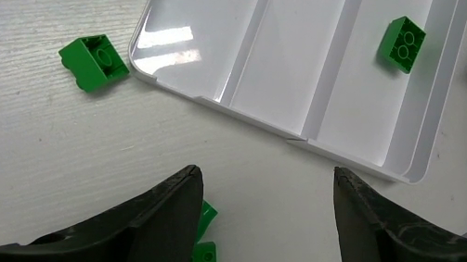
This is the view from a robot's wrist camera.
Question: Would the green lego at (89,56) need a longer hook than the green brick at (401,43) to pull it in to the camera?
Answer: no

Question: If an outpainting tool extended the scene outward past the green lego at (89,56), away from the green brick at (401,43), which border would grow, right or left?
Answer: left

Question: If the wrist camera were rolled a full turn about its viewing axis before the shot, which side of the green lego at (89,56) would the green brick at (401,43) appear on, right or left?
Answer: right

